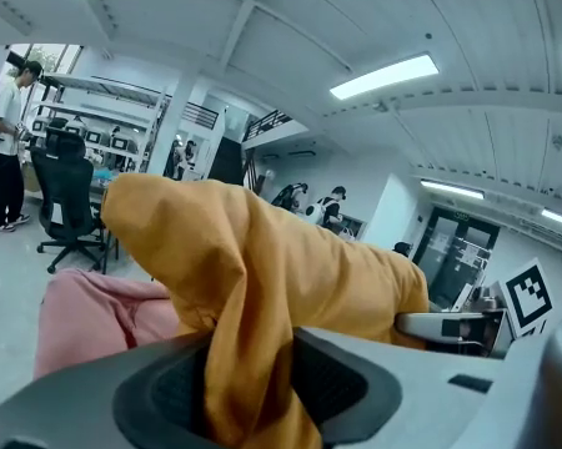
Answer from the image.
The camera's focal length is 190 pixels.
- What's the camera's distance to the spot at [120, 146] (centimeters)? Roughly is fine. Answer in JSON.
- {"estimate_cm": 190}
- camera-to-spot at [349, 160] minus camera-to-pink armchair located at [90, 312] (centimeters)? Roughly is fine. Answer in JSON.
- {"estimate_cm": 407}
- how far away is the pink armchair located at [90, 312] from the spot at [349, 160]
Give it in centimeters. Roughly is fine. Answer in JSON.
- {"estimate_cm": 473}
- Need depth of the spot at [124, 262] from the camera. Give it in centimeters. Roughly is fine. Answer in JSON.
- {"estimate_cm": 144}
